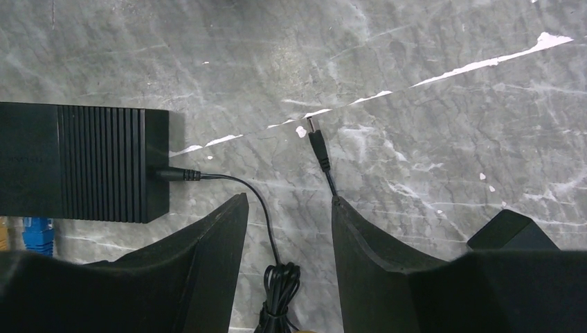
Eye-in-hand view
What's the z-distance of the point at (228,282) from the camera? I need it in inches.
4.4 in.
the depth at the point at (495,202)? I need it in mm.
197 mm.
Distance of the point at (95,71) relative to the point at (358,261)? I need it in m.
0.199 m.
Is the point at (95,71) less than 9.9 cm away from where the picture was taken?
No.
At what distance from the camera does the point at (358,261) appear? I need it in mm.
78 mm.
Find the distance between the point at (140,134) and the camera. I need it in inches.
6.5 in.
